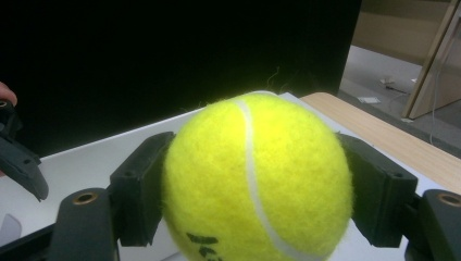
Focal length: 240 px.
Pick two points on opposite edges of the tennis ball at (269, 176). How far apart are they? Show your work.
True size ~ 6.0 cm
Edge pixels: (162, 178), (350, 176)
Size in pixels = sqrt((350 - 162)**2 + (178 - 176)**2) = 188 px
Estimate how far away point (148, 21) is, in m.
0.808
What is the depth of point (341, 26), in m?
1.148
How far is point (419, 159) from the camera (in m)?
0.349
